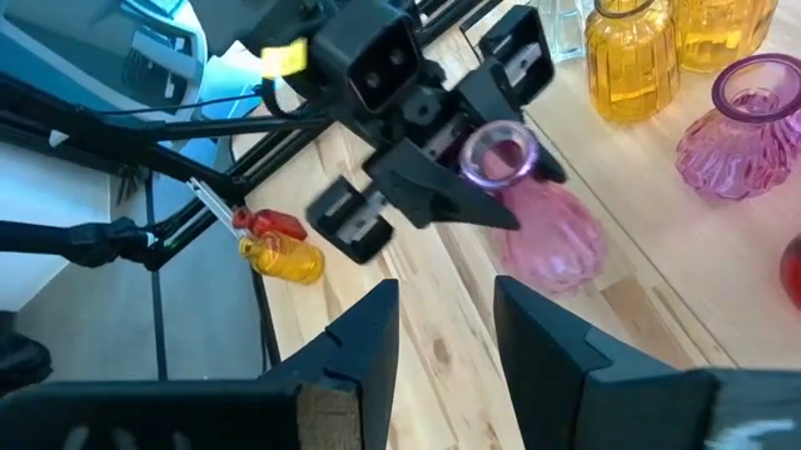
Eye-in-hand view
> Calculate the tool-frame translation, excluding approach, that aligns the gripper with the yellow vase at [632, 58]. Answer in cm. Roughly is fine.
Go 14 centimeters right and 7 centimeters up.
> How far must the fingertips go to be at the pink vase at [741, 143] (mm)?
It's 222 millimeters.
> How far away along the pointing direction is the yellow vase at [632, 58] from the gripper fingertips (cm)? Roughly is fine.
The yellow vase at [632, 58] is 20 centimeters ahead.
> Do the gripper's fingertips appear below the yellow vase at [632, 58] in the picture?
Yes.
